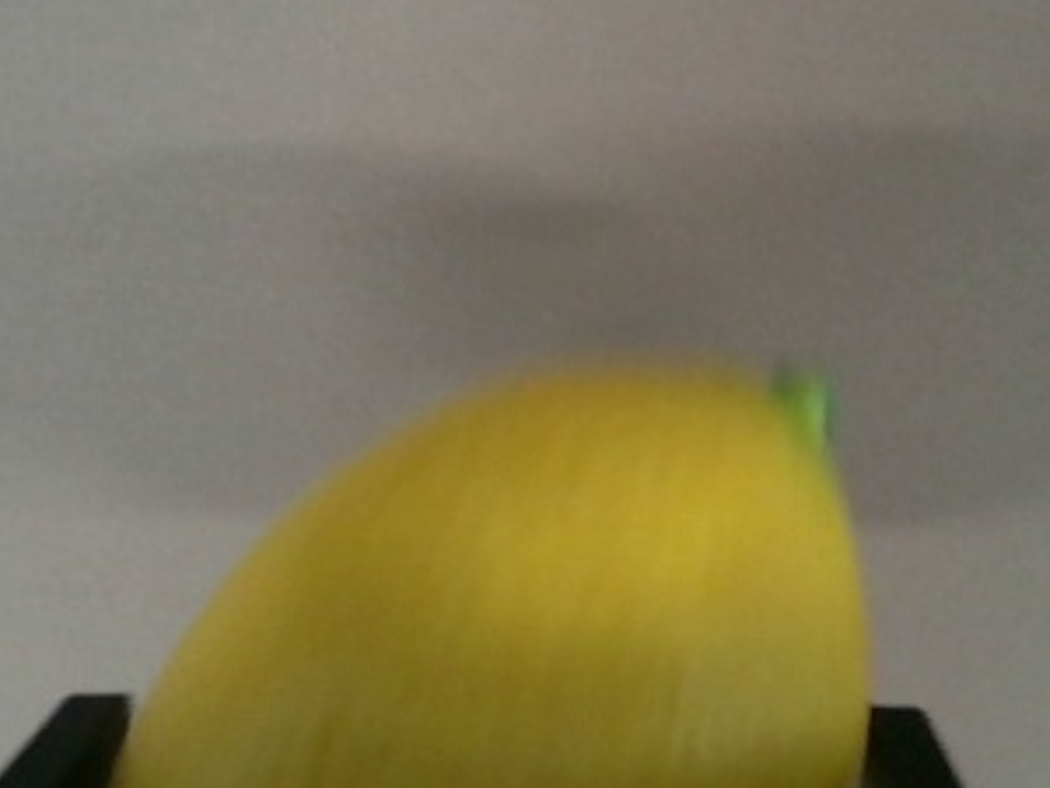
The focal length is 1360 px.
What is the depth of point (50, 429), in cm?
22.4
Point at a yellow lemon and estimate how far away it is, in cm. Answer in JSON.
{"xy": [488, 765], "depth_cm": 11.8}
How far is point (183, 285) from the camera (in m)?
0.21
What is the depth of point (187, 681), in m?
0.13
